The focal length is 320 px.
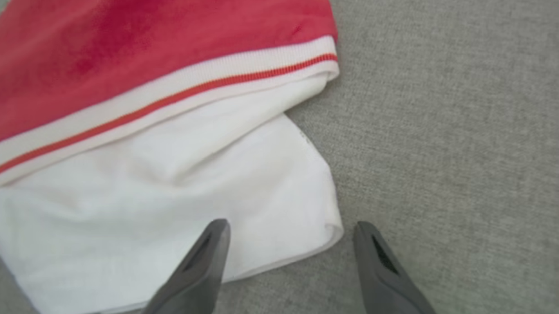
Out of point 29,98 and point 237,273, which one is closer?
point 237,273

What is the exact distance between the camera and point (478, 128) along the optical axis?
10.9cm

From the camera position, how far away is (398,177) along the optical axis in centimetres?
10.7

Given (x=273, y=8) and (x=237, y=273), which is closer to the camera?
(x=237, y=273)

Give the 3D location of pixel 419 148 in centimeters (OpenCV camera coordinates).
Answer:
(4.9, -0.3, 11.0)

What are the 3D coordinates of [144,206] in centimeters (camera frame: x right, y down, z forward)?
(-4.5, 1.6, 10.6)

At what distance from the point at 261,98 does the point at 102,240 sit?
0.073 metres

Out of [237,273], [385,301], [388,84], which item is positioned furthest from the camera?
[388,84]

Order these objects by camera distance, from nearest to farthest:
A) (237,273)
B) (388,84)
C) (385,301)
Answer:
(385,301)
(237,273)
(388,84)

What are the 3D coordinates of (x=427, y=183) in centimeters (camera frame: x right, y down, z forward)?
(5.0, 0.9, 10.4)

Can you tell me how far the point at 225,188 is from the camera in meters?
0.107

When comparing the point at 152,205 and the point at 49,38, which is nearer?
the point at 152,205

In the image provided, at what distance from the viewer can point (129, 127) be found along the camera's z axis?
0.118 m

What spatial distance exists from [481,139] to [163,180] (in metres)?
0.110

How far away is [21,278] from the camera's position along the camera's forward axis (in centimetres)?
10.8

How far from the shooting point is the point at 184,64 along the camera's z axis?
0.121 meters

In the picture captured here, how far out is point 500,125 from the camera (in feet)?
0.355

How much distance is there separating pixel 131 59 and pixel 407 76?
106 millimetres

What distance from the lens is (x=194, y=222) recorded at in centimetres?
10.6

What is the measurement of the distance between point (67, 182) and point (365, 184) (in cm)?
10.4

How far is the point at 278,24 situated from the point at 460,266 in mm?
105

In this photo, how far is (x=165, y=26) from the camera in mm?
129

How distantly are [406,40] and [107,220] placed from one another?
0.132 m
